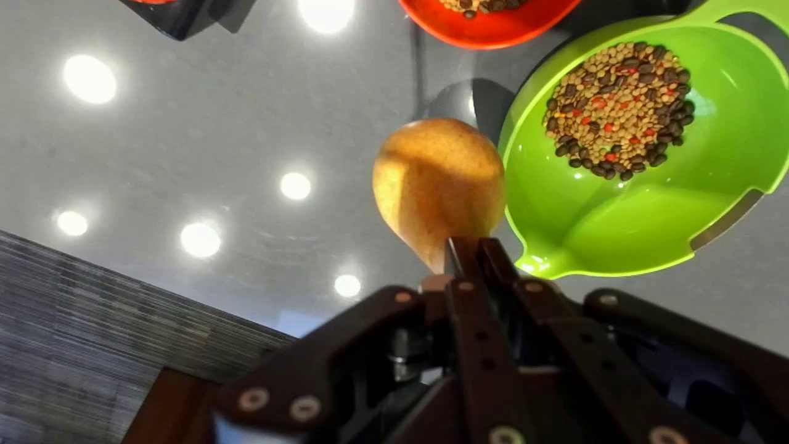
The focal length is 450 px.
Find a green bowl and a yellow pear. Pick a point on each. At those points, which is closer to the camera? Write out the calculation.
Green bowl: pixel (598, 227), depth ≈ 38.8 cm
Yellow pear: pixel (439, 168), depth ≈ 18.4 cm
Depths: 18.4 < 38.8
Closer to the camera: yellow pear
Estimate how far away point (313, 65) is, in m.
0.363
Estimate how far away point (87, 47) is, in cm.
36.6
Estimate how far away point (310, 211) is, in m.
0.443
